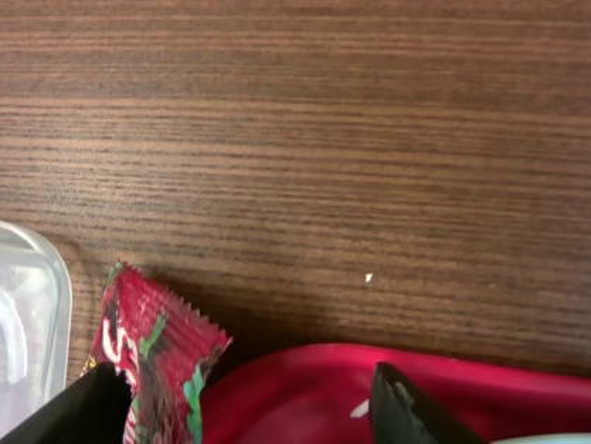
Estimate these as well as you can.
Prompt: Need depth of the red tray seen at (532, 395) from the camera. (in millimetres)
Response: 108 mm.

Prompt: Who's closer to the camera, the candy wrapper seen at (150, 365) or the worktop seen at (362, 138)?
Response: The candy wrapper is closest.

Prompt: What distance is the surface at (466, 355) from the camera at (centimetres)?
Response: That's 12.4 cm.

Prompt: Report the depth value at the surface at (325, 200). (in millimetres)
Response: Roughly 131 mm from the viewpoint.

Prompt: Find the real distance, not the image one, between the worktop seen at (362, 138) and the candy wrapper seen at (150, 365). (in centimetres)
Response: ~8.3 cm

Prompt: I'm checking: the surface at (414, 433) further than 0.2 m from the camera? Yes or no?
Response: No

